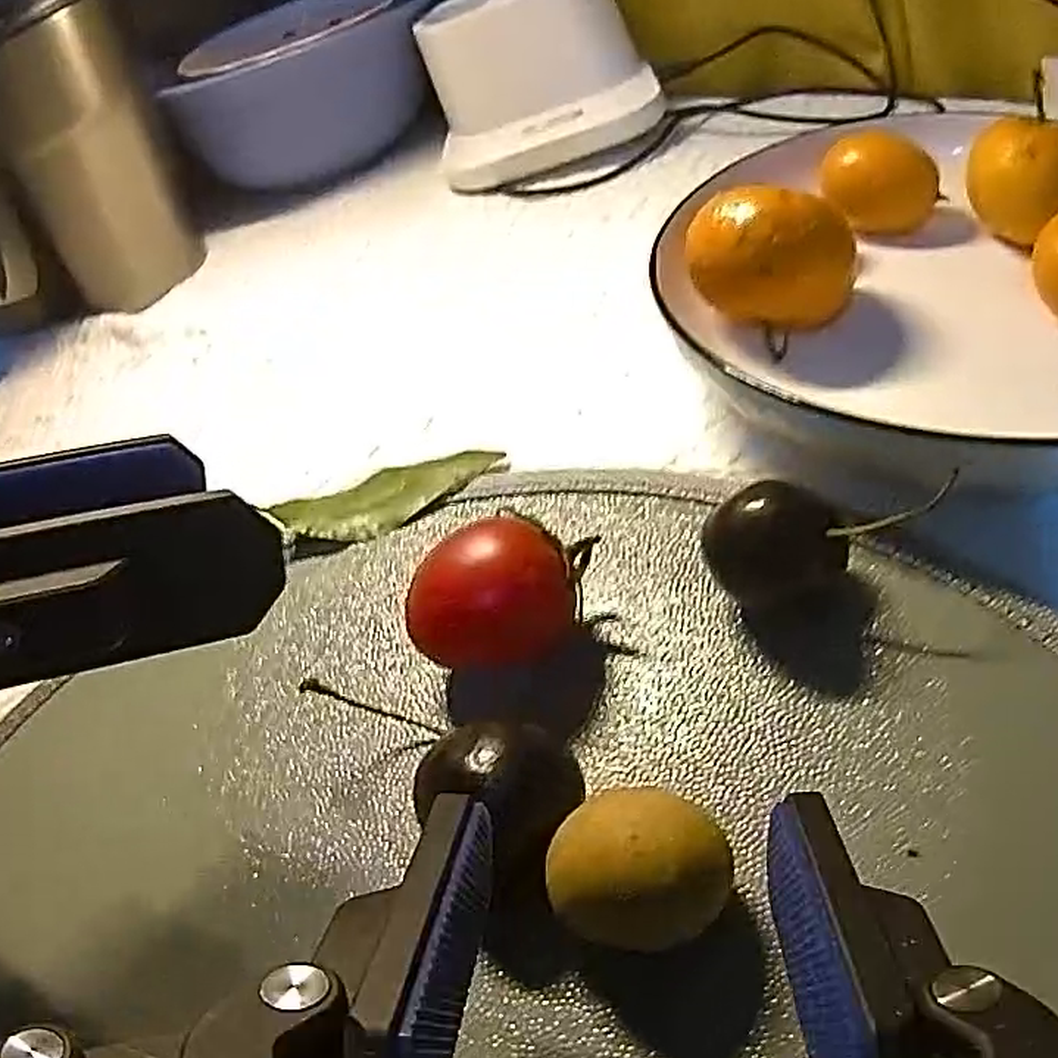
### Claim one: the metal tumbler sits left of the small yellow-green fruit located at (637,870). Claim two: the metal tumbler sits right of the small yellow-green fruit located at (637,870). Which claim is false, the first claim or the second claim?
the second claim

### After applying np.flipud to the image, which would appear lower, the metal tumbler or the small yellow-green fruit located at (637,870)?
the metal tumbler

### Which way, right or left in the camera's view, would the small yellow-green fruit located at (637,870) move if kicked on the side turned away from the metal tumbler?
left

